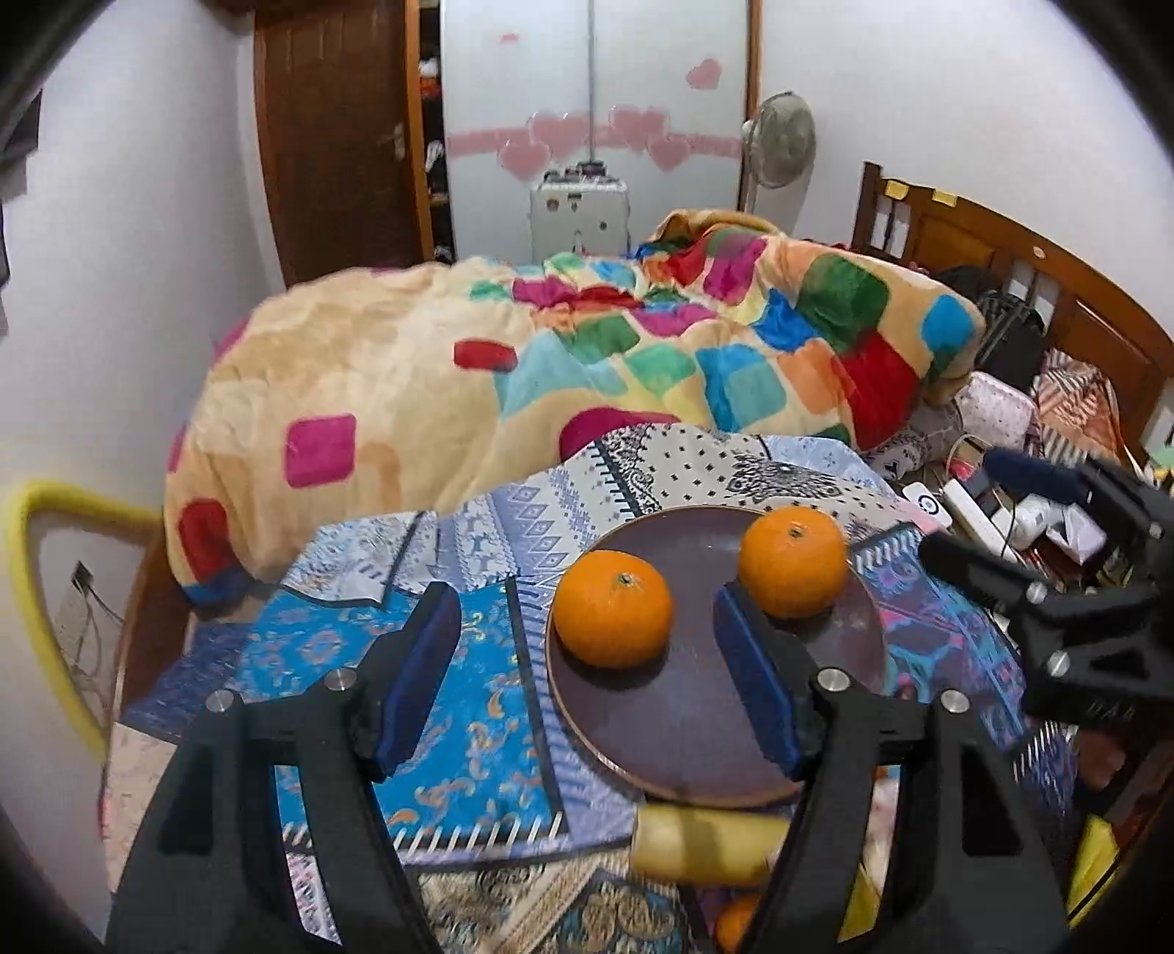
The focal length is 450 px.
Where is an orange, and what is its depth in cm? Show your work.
Location: (613, 604)
Opposite edges: (553, 598), (671, 621)
Apparent size = sqrt((671 - 553)^2 + (621 - 598)^2) = 120 px
Actual size ≈ 6.1 cm
Depth = focal length * actual size / apparent size = 450 * 6.1 / 120 = 22.9 cm
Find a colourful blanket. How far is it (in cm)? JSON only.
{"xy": [365, 392], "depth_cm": 47.8}
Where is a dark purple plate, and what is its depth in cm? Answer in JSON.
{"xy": [666, 723], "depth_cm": 20.3}
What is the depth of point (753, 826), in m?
0.139
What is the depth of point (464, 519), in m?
0.399
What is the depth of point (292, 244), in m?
1.867
